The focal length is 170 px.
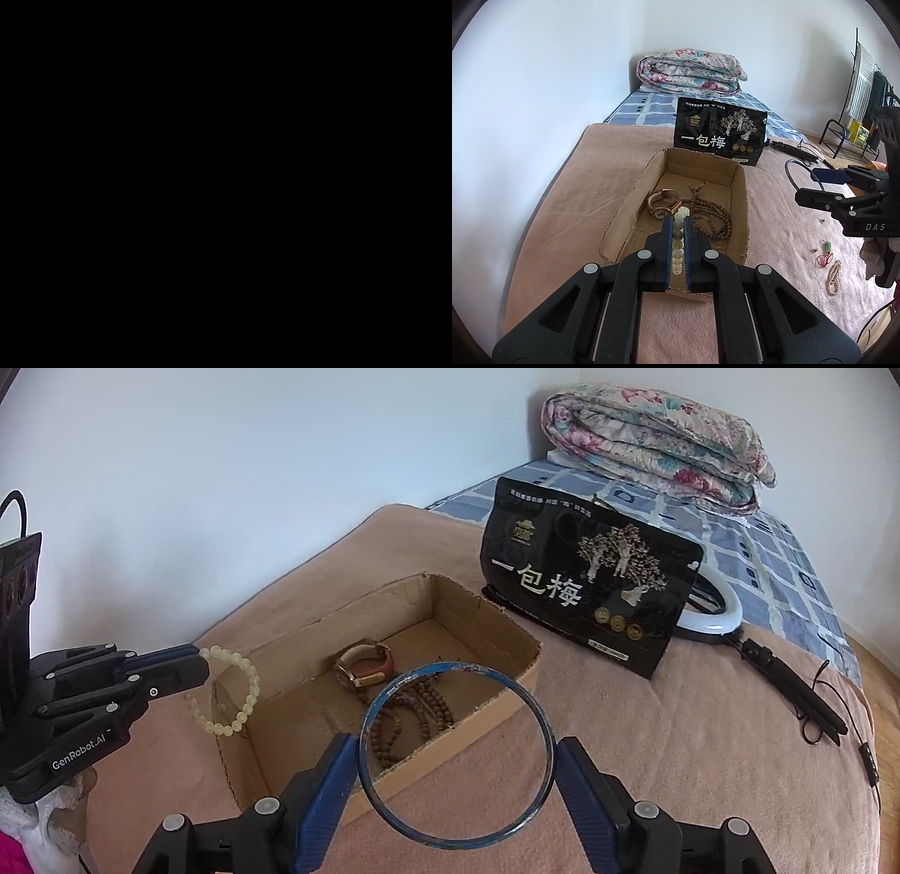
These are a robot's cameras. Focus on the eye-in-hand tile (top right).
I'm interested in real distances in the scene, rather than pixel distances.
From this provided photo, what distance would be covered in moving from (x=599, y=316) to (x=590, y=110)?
0.608 meters

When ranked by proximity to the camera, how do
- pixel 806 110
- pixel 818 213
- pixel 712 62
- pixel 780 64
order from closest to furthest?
pixel 818 213 → pixel 712 62 → pixel 780 64 → pixel 806 110

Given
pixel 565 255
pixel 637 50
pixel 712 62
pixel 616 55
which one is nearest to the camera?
pixel 565 255

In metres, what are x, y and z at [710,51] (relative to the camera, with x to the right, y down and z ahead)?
(0.305, -1.118, 1.226)

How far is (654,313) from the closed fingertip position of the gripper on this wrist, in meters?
0.151

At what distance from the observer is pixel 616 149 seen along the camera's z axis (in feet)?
1.469

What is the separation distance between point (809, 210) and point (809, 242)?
0.100m

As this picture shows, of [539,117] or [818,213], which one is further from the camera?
[818,213]

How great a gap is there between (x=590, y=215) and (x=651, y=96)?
88.2 cm

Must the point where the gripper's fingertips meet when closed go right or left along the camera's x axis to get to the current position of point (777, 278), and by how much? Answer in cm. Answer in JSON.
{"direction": "right", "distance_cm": 4.3}

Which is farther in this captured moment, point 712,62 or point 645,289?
point 712,62

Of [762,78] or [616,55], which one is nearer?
[616,55]

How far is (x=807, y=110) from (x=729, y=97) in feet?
4.248

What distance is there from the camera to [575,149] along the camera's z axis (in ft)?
1.473

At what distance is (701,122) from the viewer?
1.319ft

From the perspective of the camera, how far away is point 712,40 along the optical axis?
3.781 feet

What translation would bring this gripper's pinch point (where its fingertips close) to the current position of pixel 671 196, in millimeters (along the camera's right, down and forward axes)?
(-9, 1, 182)

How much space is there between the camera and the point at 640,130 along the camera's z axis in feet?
1.760

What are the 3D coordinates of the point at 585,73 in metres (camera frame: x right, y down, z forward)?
(-0.291, -0.327, 0.422)

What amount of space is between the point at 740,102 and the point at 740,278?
1237 millimetres

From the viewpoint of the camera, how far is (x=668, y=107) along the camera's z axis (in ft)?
2.632

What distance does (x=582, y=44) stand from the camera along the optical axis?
34.2cm

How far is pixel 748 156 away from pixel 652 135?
0.290 metres

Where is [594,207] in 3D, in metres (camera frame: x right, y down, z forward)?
(-0.154, 0.057, 0.294)

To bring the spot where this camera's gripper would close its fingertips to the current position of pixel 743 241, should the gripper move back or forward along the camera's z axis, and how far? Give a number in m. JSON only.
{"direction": "forward", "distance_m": 0.078}

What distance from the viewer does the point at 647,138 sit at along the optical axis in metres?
0.503

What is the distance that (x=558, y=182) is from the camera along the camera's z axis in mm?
326
